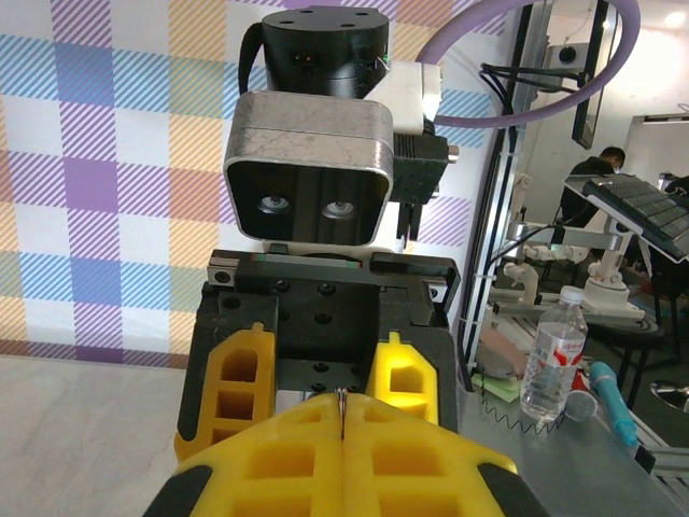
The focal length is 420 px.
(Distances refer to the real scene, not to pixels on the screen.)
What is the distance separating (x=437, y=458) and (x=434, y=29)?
0.730m

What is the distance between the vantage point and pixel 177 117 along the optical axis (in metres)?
0.696

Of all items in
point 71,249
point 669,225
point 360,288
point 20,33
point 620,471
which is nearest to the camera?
point 360,288

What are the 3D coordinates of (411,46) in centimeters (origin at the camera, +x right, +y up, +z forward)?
(11.7, 34.0, 67.1)

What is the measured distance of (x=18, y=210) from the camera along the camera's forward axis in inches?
28.74

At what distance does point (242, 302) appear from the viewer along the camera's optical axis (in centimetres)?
14.9

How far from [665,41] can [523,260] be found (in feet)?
14.062

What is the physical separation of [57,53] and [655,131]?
493.7cm

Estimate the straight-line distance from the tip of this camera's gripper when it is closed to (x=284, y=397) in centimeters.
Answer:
9.6

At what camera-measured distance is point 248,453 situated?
2.68 inches

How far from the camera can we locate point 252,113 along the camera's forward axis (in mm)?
112

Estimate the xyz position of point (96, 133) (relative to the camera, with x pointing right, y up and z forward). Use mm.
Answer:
(-403, 212, 698)

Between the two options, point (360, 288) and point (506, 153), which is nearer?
point (360, 288)

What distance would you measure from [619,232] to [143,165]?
83.5 cm

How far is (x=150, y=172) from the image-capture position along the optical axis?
28.35 inches

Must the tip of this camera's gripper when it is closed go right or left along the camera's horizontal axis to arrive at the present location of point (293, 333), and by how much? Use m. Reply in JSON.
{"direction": "left", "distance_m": 0.018}

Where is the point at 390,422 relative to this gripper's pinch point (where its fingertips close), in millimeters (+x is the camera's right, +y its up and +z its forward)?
(9, 5, -16)

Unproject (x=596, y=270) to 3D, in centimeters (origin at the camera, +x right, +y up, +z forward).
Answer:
(76.1, -3.2, 123.4)

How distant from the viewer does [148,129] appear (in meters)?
0.700

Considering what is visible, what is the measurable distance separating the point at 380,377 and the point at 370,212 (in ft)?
0.171

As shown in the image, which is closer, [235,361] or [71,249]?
[235,361]

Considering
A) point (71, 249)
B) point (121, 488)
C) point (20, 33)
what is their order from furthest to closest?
point (71, 249) → point (20, 33) → point (121, 488)

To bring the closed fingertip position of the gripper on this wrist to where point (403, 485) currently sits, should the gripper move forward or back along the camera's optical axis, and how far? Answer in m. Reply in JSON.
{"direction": "back", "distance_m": 0.033}

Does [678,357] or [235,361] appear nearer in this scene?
[235,361]

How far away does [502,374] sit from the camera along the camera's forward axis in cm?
77.8

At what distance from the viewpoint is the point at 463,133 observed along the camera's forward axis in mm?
709

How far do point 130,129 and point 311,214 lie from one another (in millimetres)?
694
